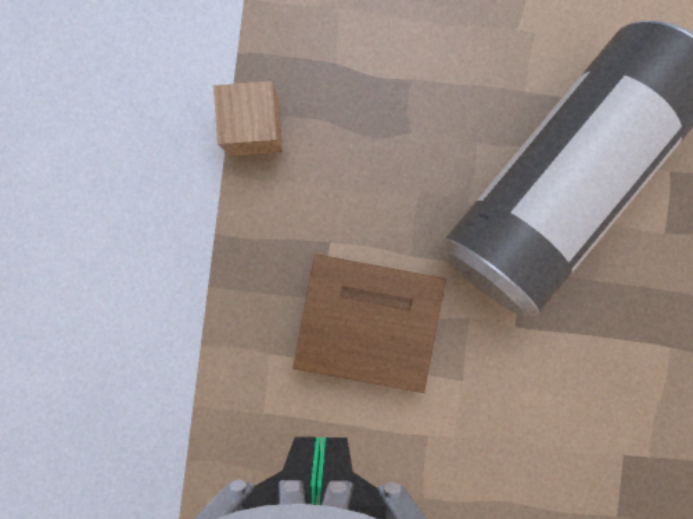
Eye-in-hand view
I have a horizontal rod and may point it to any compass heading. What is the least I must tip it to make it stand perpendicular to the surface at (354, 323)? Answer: 90 deg
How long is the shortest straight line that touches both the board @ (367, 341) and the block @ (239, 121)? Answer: 5.4 cm
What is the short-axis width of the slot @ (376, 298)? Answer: 0.6 cm
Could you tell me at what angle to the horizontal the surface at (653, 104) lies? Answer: 2 deg
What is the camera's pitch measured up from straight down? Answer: 1 deg
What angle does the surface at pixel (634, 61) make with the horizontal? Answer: 37 deg
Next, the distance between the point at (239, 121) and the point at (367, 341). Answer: 11.7 cm
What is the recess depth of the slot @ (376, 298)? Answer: 0.3 cm
